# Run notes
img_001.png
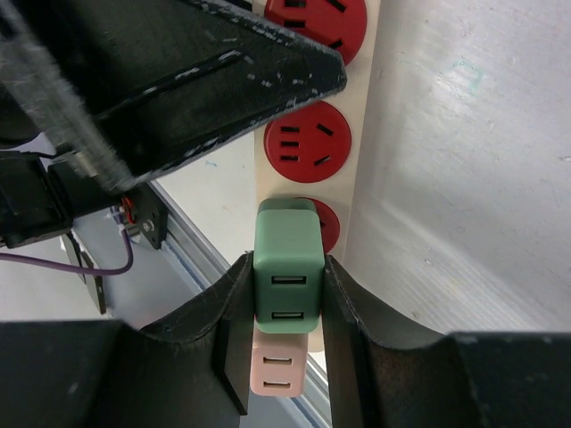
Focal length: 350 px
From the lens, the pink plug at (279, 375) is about 0.157 meters away.
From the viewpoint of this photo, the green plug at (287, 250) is 0.126 meters away.
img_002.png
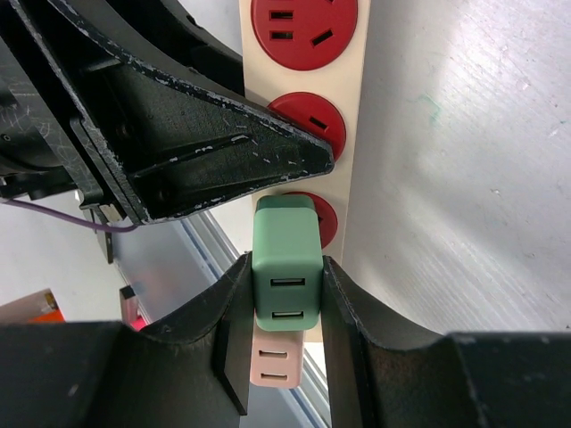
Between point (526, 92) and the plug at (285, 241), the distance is 0.103 meters.
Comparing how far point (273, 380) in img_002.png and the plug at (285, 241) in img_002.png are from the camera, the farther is point (273, 380) in img_002.png.
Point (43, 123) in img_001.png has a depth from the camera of 0.103 meters.
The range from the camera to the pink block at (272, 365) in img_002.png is 0.166 meters.
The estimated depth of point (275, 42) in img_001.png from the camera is 0.109 meters.
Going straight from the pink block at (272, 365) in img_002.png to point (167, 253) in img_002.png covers 0.384 meters.
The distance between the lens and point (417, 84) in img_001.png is 0.145 meters.
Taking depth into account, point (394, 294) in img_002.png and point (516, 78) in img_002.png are 0.129 meters apart.
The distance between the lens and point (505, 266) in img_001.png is 0.148 meters.
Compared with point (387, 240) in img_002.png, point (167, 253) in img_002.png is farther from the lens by 0.311 meters.
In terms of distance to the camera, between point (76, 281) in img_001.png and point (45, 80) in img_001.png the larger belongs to point (76, 281) in img_001.png.
